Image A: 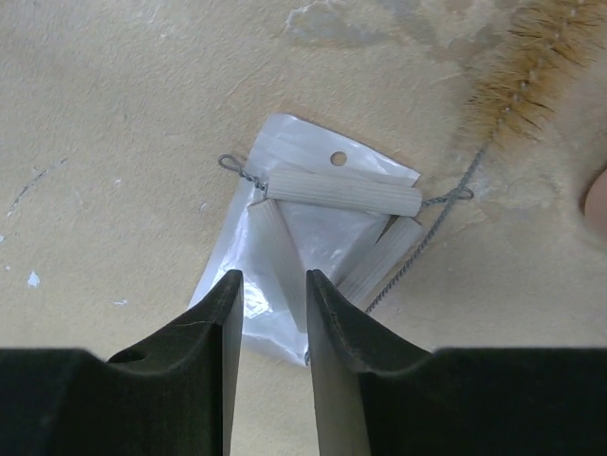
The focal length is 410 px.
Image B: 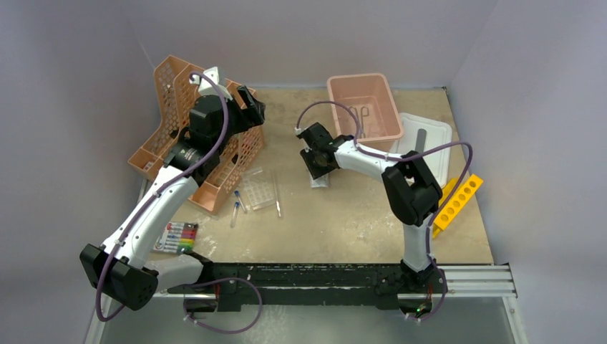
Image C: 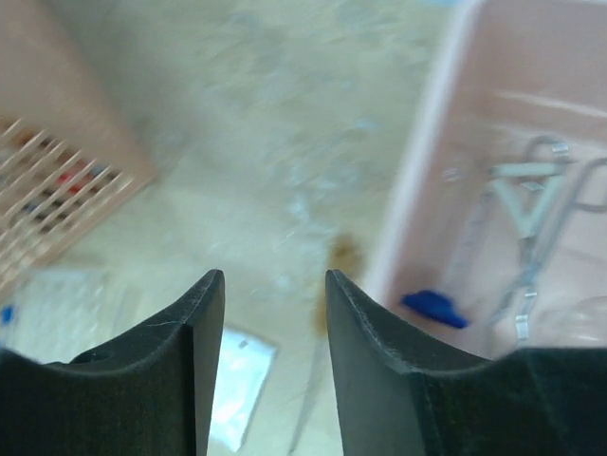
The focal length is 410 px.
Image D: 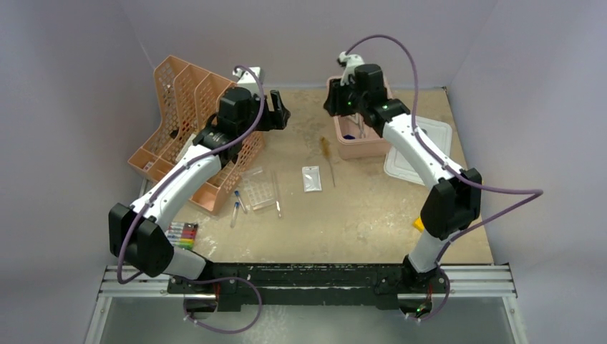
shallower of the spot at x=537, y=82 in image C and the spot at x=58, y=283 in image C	the spot at x=537, y=82 in image C
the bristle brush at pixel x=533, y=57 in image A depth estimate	5.6 in
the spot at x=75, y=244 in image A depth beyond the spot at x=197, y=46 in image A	1.0 in
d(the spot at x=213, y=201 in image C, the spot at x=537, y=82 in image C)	11.6 in
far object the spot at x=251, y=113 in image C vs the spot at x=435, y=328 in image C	the spot at x=251, y=113 in image C
